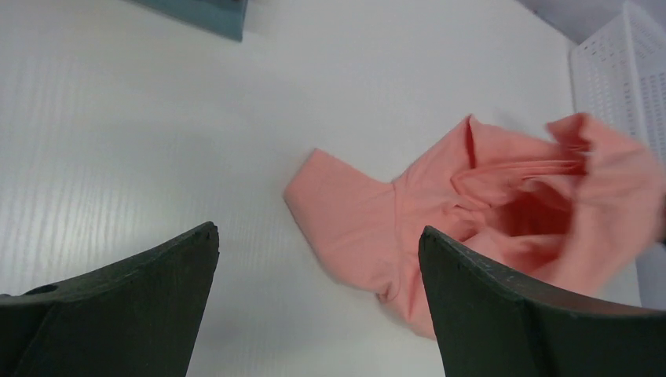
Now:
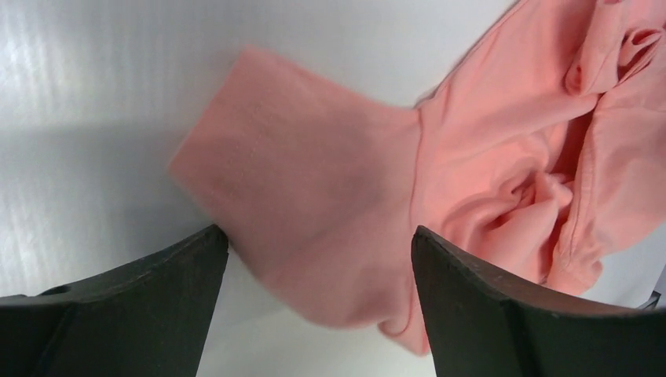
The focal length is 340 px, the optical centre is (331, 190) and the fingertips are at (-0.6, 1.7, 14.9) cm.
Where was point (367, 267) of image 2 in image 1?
[373, 258]
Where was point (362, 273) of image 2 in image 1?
[372, 258]
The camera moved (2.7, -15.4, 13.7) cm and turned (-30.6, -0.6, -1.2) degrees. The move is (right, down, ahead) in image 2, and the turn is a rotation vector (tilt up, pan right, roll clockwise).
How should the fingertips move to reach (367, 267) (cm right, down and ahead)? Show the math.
In image 1: (373, 258)
Lens distortion: small
Without the rotation = (373, 258) rotated by (30.6, 0.6, 1.2) degrees = (379, 72)
Parallax in y = 72 - 267 = -195 px
Pixels from centre = 72 - 190 = -118 px
Depth = (focal length · move down - pixels from centre · move ahead) / parallax = (340 · (-15.4) - (-118) · 13.7) / (-195) = (-5236 - (-1616.6)) / (-195) = -3619.4 / (-195) = 18.6 cm
Right of the camera = (x - centre x) · depth / focal length = (367 - 331) · 18.6 / 340 = 2.0 cm
Down from the camera = (y - centre y) · depth / focal length = (267 - 190) · 18.6 / 340 = 4.2 cm
From the fingertips = (right, down, depth) - fingertips = (2.0, 4.2, 18.6) - (-0.6, 1.7, 14.9) = (2.6, 2.5, 3.7) cm
Between the fingers? no
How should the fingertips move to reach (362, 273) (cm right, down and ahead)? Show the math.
In image 1: (372, 258)
Lens distortion: small
Without the rotation = (372, 258) rotated by (30.6, 0.6, 1.2) degrees = (378, 72)
Parallax in y = 72 - 273 = -201 px
Pixels from centre = 72 - 190 = -118 px
Depth = (focal length · move down - pixels from centre · move ahead) / parallax = (340 · (-15.4) - (-118) · 13.7) / (-201) = (-5236 - (-1616.6)) / (-201) = -3619.4 / (-201) = 18.0 cm
Right of the camera = (x - centre x) · depth / focal length = (362 - 331) · 18.0 / 340 = 1.6 cm
Down from the camera = (y - centre y) · depth / focal length = (273 - 190) · 18.0 / 340 = 4.4 cm
From the fingertips = (right, down, depth) - fingertips = (1.6, 4.4, 18.0) - (-0.6, 1.7, 14.9) = (2.2, 2.7, 3.1) cm
Between the fingers? no
